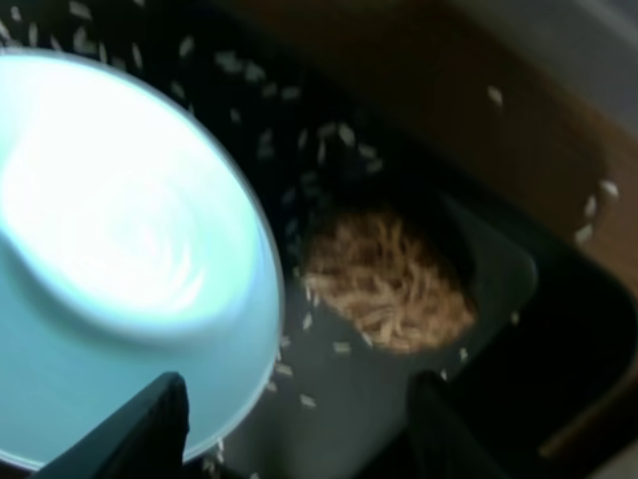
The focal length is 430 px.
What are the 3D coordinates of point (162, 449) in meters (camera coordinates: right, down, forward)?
(-0.029, 0.039, 0.078)

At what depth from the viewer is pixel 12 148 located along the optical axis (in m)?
0.136

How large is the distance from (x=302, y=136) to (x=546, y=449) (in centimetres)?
16.7

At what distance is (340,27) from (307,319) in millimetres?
103

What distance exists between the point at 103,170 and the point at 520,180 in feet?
0.468

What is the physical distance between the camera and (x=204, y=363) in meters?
0.154

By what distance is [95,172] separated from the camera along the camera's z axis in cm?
14.5

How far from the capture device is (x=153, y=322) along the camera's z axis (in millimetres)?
166

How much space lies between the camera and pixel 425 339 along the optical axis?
0.145 meters

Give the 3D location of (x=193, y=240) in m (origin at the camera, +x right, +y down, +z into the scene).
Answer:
(-0.046, 0.000, 0.154)

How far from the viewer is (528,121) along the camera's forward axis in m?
0.143

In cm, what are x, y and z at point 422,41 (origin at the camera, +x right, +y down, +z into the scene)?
(3.2, -6.1, 13.5)

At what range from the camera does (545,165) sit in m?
0.148

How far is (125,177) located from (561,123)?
0.146m

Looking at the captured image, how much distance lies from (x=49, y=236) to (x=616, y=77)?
20.0cm

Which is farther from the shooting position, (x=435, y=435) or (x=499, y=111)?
(x=499, y=111)

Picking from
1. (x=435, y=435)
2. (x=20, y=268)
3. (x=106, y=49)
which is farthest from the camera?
(x=20, y=268)

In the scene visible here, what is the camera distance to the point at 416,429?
9.0 centimetres

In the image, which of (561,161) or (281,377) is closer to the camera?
(561,161)

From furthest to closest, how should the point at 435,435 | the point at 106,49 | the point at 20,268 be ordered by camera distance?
the point at 20,268, the point at 106,49, the point at 435,435

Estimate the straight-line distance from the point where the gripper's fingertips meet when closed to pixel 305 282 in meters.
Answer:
0.053

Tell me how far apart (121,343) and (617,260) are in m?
0.187

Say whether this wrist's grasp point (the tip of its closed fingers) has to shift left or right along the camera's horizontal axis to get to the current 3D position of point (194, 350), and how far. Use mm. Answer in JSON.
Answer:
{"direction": "left", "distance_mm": 41}

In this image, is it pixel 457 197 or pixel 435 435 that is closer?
pixel 435 435

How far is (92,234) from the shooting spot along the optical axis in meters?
0.155

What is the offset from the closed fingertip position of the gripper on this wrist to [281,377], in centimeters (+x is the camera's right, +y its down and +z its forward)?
(-1.0, 2.3, 8.2)

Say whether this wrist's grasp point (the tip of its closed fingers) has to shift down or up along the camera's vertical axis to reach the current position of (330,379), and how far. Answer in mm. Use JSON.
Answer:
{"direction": "down", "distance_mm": 24}
